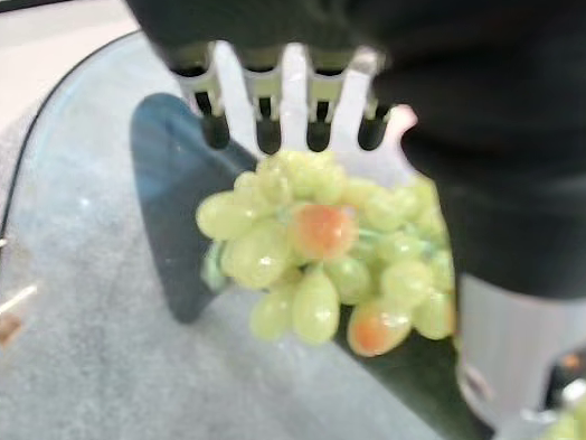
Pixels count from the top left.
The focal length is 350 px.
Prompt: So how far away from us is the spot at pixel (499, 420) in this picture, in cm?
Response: About 5.8 cm.

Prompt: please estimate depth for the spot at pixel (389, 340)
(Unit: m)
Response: Roughly 0.136 m from the viewpoint.

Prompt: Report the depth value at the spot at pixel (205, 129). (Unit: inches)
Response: Around 5.9 in.

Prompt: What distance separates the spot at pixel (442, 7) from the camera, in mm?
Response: I'd estimate 39 mm.

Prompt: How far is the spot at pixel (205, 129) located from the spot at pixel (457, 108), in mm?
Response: Around 123 mm, point to point.

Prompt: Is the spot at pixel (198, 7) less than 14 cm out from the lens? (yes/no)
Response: Yes.

